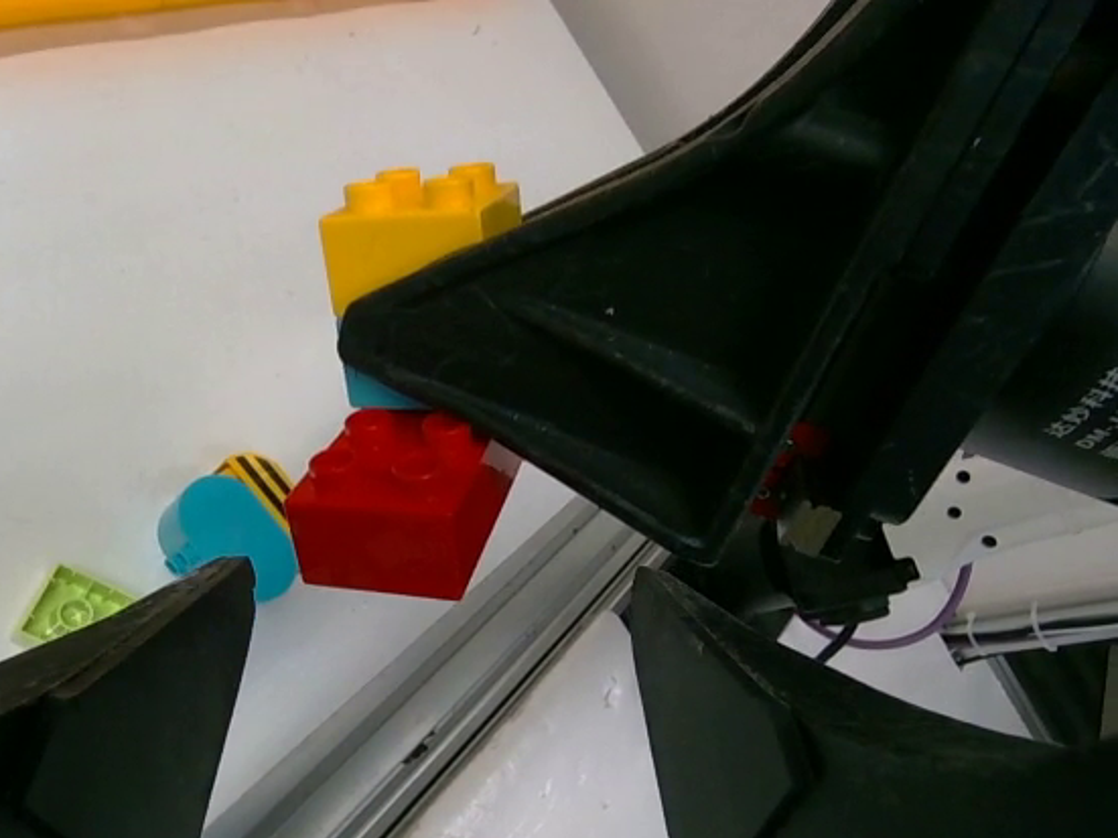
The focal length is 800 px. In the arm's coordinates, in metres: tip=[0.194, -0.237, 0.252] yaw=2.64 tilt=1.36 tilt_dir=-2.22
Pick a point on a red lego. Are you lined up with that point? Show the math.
Red lego: pixel (394, 508)
Spot straight below the gripper: (436, 583)
Gap right in the image: about -0.015 m
Gap up in the image: about 0.007 m
Image right, in the arm's axes = (cos(yaw), sin(yaw)) = (cos(2.64), sin(2.64)) = (-0.877, 0.481)
Image up, in the arm's axes = (-sin(yaw), cos(yaw)) = (-0.481, -0.877)
Move = gap right * image right + gap up * image up = -0.015 * (-0.877, 0.481) + 0.007 * (-0.481, -0.877) = (0.010, -0.013) m
Goal = tip + move = (0.194, -0.237) + (0.010, -0.013) = (0.204, -0.250) m
Length of the move = sqrt(0.010^2 + (-0.013)^2) = 0.016 m
Lined up (within 0.02 m)? 0.016 < 0.02, so yes
